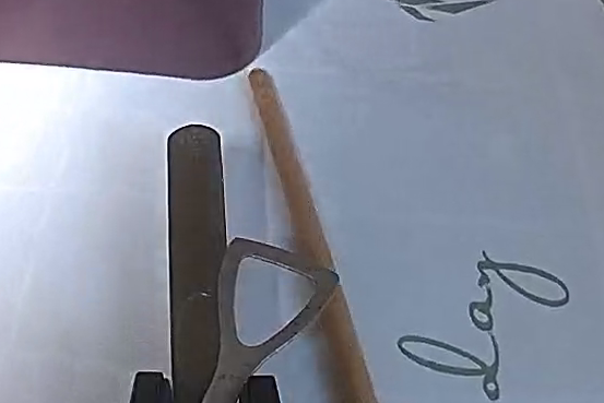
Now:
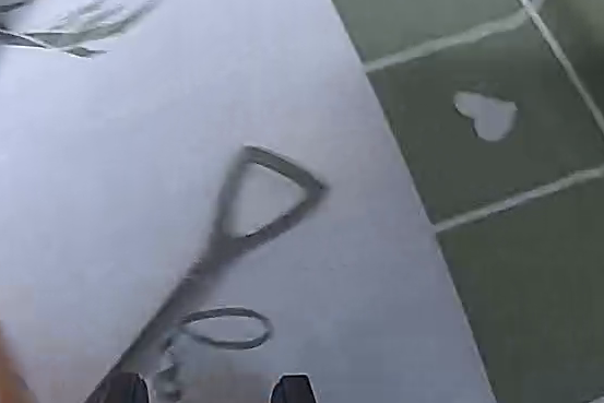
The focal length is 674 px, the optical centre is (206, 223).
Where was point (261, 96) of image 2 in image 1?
[570, 116]
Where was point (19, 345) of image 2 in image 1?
[333, 237]
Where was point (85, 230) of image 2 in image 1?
[412, 161]
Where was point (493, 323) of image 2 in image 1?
out of view
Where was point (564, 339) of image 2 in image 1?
out of view
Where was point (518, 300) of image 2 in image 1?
out of view
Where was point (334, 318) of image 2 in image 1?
out of view
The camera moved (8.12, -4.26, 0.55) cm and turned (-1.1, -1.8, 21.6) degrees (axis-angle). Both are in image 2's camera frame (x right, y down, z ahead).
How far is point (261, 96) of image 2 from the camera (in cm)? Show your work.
Same point in image 1: (570, 116)
Lens distortion: too large to triangulate
Depth by eye ≈ 17.1 cm
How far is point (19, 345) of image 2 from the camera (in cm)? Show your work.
Same point in image 1: (333, 237)
Lens distortion: too large to triangulate
Depth by eye ≈ 15.9 cm
